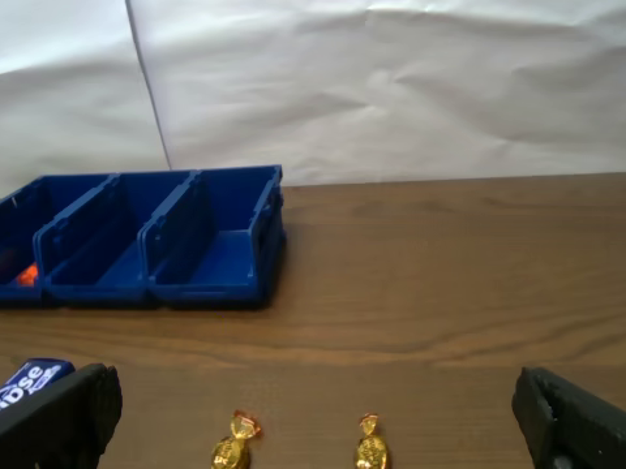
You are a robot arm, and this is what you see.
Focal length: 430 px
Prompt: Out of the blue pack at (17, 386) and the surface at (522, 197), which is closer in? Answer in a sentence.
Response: Looking at the blue pack at (17, 386) and the surface at (522, 197), the camera sits closer to the blue pack at (17, 386).

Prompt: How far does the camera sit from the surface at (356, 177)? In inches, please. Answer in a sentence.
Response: Seen from the camera, the surface at (356, 177) lies at a depth of 23.9 in.

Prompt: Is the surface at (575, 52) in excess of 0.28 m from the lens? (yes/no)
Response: yes

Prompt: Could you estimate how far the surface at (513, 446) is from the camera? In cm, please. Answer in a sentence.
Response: The distance from the camera to the surface at (513, 446) is 25.5 cm.

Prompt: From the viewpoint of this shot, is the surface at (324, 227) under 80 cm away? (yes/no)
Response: yes

